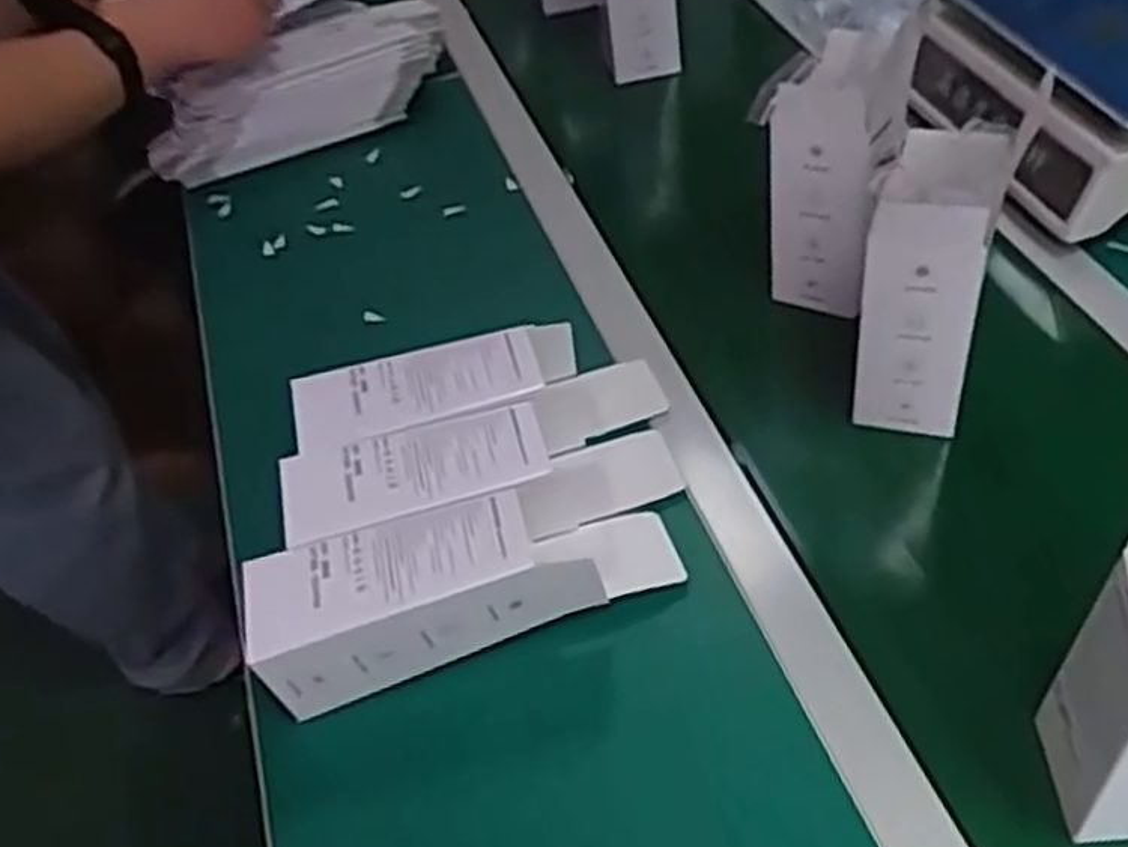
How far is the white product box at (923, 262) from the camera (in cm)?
69.4
